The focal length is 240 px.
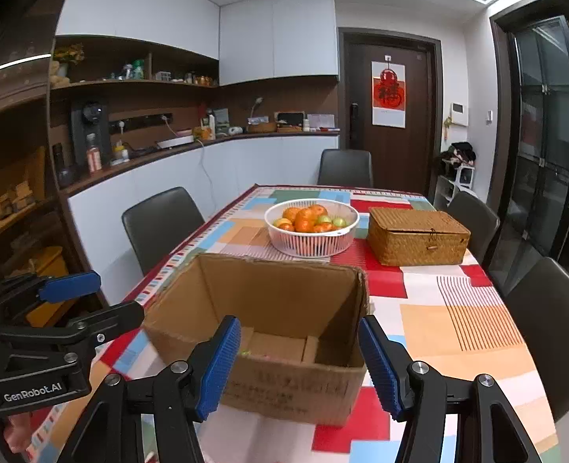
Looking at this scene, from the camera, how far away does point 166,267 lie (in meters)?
0.572

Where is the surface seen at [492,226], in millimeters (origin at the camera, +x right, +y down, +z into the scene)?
(620, -33, 536)

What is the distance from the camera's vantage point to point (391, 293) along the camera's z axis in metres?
0.446

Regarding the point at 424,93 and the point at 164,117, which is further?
the point at 424,93

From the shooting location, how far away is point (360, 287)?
26.4cm

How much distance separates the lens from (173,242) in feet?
2.992

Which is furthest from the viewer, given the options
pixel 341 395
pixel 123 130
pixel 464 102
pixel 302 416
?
pixel 464 102

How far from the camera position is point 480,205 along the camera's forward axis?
2.081ft

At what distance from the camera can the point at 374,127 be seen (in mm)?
2107

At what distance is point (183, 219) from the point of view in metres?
0.978

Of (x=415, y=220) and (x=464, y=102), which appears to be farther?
(x=464, y=102)

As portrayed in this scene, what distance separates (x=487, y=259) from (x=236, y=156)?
2.332 m

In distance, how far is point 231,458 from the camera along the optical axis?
186 mm

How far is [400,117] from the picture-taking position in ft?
6.544

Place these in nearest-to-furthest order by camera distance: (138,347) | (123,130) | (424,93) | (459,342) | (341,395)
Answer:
(341,395) < (459,342) < (138,347) < (123,130) < (424,93)

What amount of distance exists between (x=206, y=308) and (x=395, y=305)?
341 millimetres

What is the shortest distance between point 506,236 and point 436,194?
883 millimetres

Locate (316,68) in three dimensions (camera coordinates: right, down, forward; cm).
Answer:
(22.5, -129.2, 159.4)

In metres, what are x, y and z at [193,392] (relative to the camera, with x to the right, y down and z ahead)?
(-0.033, 0.054, 0.067)

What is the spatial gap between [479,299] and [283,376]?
47.6 cm

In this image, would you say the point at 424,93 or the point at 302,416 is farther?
the point at 424,93

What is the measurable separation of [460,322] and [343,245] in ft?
1.090

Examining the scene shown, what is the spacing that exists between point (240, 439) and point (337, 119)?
224.0 centimetres
